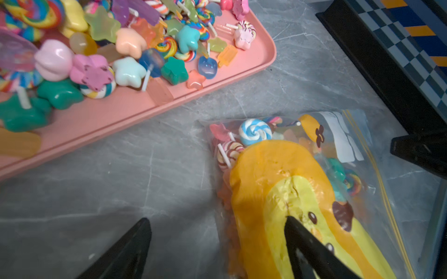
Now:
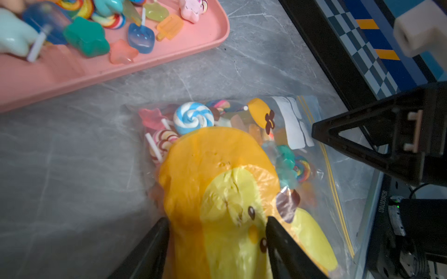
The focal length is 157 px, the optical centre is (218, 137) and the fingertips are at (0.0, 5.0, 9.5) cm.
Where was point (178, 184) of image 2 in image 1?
[246, 185]
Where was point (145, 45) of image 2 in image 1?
[210, 72]
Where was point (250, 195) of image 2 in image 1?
[309, 201]
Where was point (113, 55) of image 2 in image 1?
[189, 82]
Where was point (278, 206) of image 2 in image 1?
[335, 214]
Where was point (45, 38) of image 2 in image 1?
[150, 74]
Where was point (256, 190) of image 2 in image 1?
[314, 197]
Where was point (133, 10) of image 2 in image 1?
[202, 46]
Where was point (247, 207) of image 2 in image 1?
[307, 211]
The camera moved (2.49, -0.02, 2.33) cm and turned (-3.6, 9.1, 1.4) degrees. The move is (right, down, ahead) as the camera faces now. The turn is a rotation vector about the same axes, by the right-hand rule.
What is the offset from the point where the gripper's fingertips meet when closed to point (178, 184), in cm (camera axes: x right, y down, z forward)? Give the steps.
Same point in image 1: (246, 185)
Lens distortion: small
Corrected for the turn = (246, 185) rotated by (3.6, -9.1, -1.4) degrees = (222, 173)
Shift in x = 222 − 178 = 44 px
Pixels from centre = 222 − 218 = 4 px
Depth = (focal length × move right − pixels from centre × move ahead) ÷ shift = (157 × 2.49 − 4 × 2.33) ÷ 44 = (390.93 − 9.32) ÷ 44 = 381.61 ÷ 44 = 8.7 cm
Right of the camera ≈ -2.2 cm
Down from the camera ≈ 2.4 cm
Offset = (right, down, depth) − fingertips = (-2.2, 2.4, 8.7) − (0.0, 5.0, 9.5) = (-2.2, -2.6, -0.8) cm
Is that point where the fingertips would close? no
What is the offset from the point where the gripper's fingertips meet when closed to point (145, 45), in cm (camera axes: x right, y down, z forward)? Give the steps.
Same point in image 1: (210, 72)
Lens distortion: small
Corrected for the turn = (210, 72) rotated by (3.6, -9.1, -1.4) degrees = (182, 59)
Shift in x = 182 − 145 = 37 px
Pixels from centre = 182 − 218 = -36 px
Depth = (focal length × move right − pixels from centre × move ahead) ÷ shift = (157 × 2.49 − (-36) × 2.33) ÷ 37 = (390.93 − (-83.88)) ÷ 37 = 474.81 ÷ 37 = 12.8 cm
Right of the camera ≈ -6.0 cm
Down from the camera ≈ -7.0 cm
Offset = (right, down, depth) − fingertips = (-6.0, -7.0, 12.8) − (0.0, 5.0, 9.5) = (-6.0, -12.0, 3.3) cm
Is that point where the fingertips would close? no
